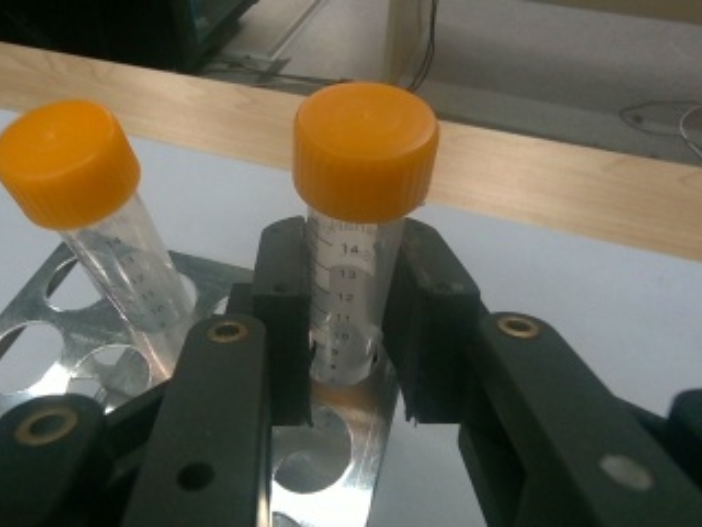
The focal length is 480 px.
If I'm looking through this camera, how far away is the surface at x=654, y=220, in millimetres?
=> 277 mm
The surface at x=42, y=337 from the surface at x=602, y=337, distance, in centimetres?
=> 23 cm
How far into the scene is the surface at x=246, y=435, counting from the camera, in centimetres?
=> 5 cm
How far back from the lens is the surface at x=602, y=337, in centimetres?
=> 21 cm
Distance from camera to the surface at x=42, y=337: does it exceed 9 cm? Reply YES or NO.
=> YES
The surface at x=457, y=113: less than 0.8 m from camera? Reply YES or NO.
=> NO
